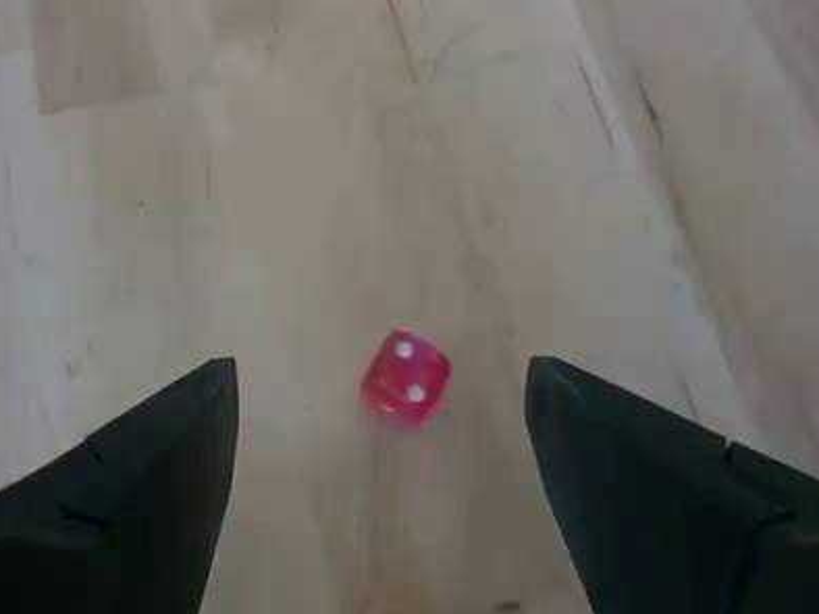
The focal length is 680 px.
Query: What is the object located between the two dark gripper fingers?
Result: A pink die
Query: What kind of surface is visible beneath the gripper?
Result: It is a pale, wood-like surface with scattered dark marks.
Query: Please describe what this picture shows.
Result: A small translucent pink die with white pips lies between the two dark fingers of a gripper, above a pale, wood-like surface with scattered marks.
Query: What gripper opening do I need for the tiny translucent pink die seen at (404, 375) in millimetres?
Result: 14
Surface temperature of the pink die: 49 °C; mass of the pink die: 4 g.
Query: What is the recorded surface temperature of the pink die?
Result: The recorded surface temperature of the pink die is 49 °C.
